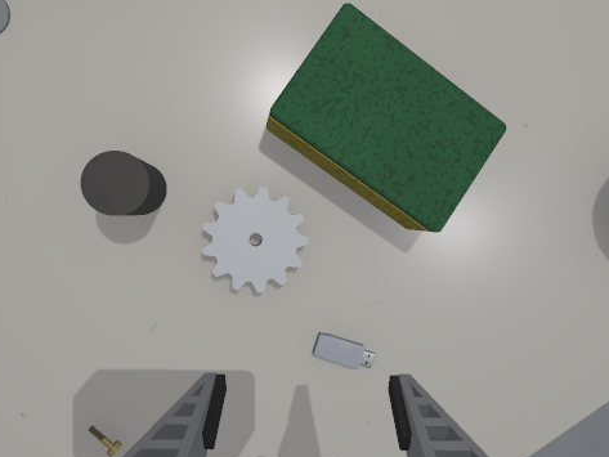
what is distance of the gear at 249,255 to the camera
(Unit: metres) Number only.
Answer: 0.216
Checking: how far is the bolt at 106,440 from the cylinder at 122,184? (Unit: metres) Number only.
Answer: 0.125
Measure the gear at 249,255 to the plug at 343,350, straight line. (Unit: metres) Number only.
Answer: 0.068
